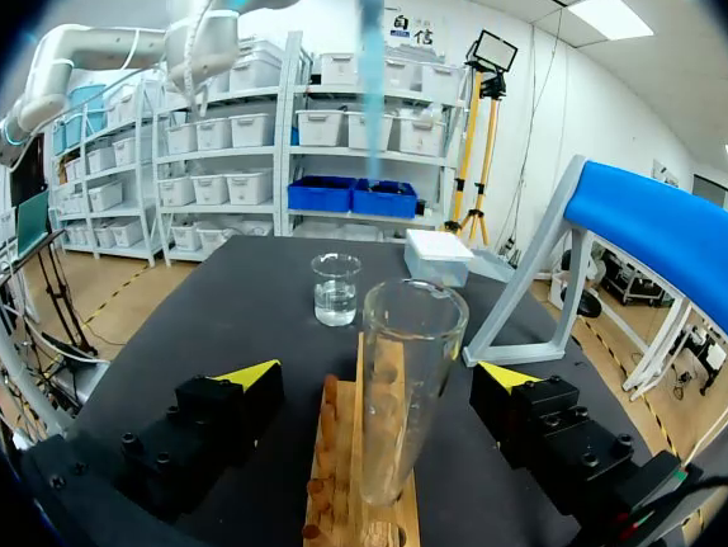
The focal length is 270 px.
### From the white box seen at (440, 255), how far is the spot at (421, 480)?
35.5 cm

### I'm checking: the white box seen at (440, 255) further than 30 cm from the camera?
Yes

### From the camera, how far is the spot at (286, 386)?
26.3 cm

